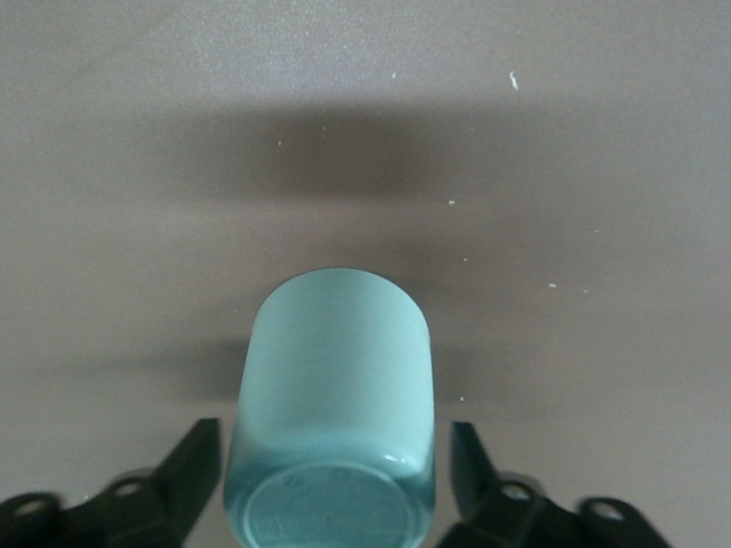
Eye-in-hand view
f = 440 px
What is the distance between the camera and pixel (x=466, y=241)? 17.0 cm.
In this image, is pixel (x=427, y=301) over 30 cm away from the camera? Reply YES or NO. NO.
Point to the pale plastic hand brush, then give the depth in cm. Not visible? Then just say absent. absent
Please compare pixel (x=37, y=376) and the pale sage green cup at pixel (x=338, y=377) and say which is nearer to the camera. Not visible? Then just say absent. The pale sage green cup at pixel (x=338, y=377).
